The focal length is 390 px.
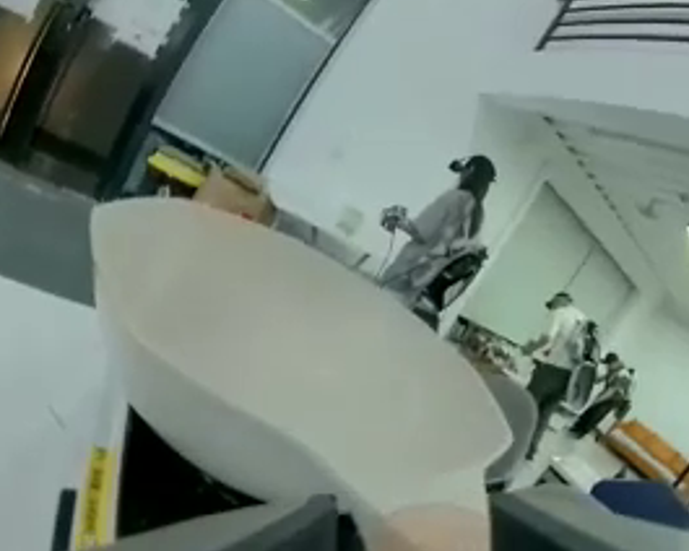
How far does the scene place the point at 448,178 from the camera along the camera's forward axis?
10.353ft

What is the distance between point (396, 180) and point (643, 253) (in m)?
3.688

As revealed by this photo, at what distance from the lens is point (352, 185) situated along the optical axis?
2957 mm

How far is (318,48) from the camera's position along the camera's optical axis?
2.773 m

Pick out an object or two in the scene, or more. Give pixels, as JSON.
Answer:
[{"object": "frying pan", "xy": [287, 344]}, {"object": "stove", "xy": [172, 479]}]

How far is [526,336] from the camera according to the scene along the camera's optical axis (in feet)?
14.699

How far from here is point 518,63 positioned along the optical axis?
8.800 ft

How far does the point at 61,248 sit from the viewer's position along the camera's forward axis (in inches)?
81.05

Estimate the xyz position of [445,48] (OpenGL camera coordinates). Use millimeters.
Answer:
(711, 1753, -2714)

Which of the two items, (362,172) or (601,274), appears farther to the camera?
(601,274)

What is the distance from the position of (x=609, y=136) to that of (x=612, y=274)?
9.105ft

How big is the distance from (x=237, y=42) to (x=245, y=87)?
0.317m

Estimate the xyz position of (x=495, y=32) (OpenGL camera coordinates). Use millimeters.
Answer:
(1128, 1988, -2738)

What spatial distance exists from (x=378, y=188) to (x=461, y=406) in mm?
2853

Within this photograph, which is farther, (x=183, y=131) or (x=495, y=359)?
(x=495, y=359)

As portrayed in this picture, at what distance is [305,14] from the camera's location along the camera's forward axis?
8.684 ft

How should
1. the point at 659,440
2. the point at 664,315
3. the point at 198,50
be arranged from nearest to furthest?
the point at 198,50
the point at 659,440
the point at 664,315

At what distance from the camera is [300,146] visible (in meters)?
2.763
